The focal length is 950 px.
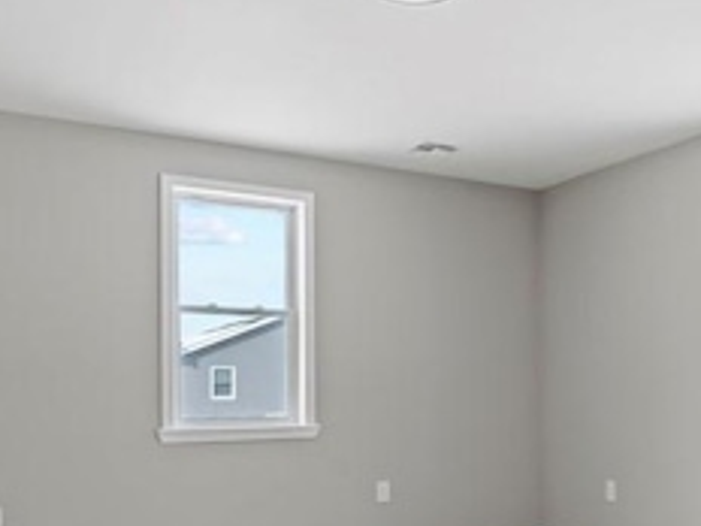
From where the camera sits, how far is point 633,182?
5.29 meters

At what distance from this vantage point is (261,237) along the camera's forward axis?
5.54m

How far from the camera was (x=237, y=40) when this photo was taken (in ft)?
12.7

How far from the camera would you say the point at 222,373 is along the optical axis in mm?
5352

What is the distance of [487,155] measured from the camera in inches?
213

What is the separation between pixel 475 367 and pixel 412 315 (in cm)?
54

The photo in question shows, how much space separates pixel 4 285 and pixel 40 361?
1.27 ft

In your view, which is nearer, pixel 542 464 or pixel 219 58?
pixel 219 58

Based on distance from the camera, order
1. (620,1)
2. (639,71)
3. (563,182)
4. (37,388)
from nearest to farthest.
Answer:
1. (620,1)
2. (639,71)
3. (37,388)
4. (563,182)

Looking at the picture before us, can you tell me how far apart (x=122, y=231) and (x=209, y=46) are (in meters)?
1.51

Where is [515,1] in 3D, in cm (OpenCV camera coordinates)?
(58, -89, 334)

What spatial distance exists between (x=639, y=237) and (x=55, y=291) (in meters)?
3.03

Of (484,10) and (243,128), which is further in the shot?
(243,128)

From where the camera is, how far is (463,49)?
3.82m

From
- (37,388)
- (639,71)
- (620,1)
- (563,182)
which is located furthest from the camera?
(563,182)

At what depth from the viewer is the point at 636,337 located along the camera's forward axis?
5.15m

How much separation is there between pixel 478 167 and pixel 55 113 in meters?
2.25

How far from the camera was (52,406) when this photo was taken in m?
4.91

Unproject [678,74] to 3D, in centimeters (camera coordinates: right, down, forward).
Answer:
(138, -79, 391)

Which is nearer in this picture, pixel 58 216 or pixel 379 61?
pixel 379 61

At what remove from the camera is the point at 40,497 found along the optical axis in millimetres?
4830

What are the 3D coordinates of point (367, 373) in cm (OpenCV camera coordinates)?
(12, 66, 562)

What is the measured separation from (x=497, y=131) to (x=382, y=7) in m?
1.59
